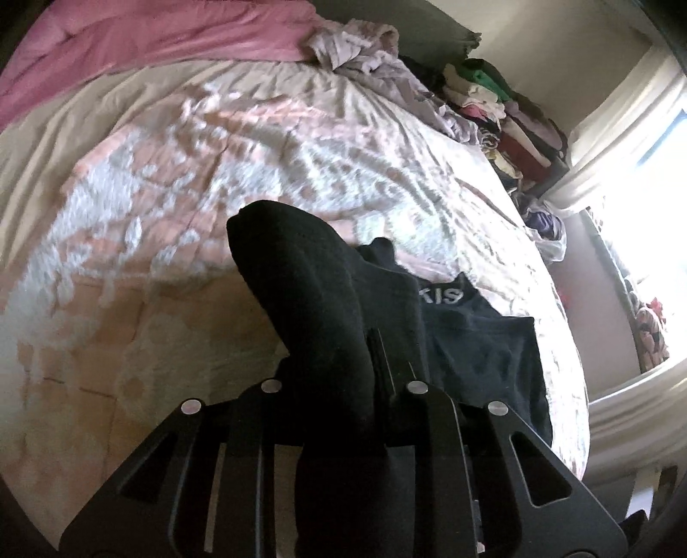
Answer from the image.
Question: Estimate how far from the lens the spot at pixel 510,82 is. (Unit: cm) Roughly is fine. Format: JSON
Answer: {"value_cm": 150}

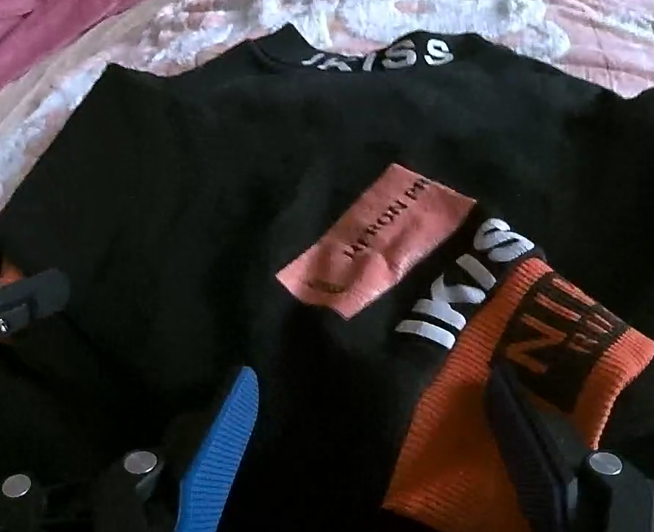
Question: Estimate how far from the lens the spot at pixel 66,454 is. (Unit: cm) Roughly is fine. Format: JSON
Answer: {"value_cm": 13}

